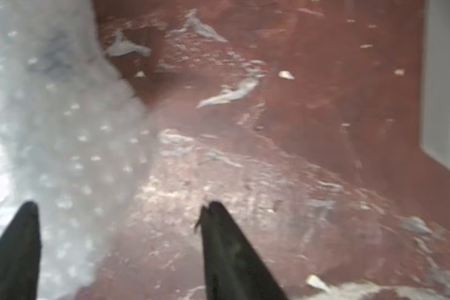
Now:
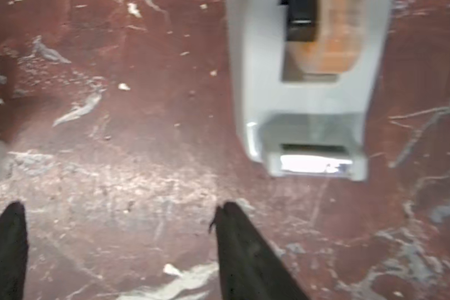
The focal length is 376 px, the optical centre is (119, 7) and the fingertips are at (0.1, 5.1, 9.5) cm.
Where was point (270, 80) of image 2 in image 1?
out of view
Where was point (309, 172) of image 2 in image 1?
out of view
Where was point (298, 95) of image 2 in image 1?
out of view
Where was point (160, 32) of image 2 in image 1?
[338, 19]
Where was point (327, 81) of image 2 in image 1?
out of view
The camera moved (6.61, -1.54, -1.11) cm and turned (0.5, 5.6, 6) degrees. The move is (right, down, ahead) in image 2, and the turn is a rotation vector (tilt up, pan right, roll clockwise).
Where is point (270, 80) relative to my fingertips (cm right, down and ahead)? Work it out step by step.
Same point in image 1: out of view, so can't triangulate
Depth by eye ~ 16.1 cm
Right of the camera ~ 6.5 cm
Down from the camera ~ 2.9 cm
Offset = (right, down, depth) - fingertips = (6.5, 2.9, 16.1) - (0.1, 5.1, 9.5) = (6.4, -2.2, 6.6) cm
Would closing now pinch that exact spot? no
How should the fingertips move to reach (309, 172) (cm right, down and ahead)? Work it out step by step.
Same point in image 1: out of view, so can't triangulate
Depth by eye ~ 15.2 cm
Right of the camera ~ 7.7 cm
Down from the camera ~ 6.2 cm
Offset = (right, down, depth) - fingertips = (7.7, 6.2, 15.2) - (0.1, 5.1, 9.5) = (7.6, 1.1, 5.7) cm
Would closing now pinch that exact spot? no
